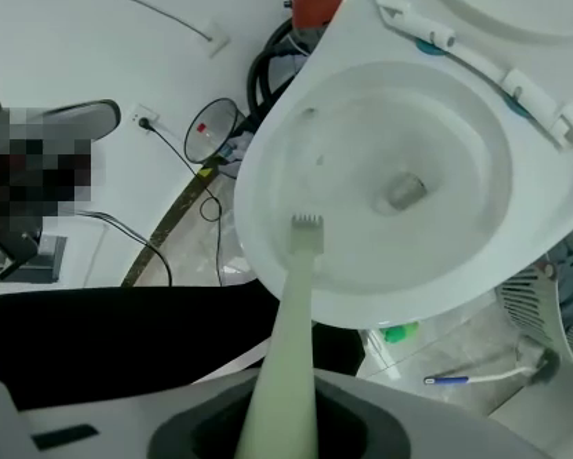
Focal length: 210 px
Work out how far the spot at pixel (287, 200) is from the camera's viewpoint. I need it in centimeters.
About 37.2 cm
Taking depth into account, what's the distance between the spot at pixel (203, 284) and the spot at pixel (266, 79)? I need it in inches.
About 34.3 in
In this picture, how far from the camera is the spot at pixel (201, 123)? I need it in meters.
About 0.702 m
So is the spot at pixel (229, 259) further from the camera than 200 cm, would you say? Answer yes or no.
No
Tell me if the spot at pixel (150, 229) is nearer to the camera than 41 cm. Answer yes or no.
No
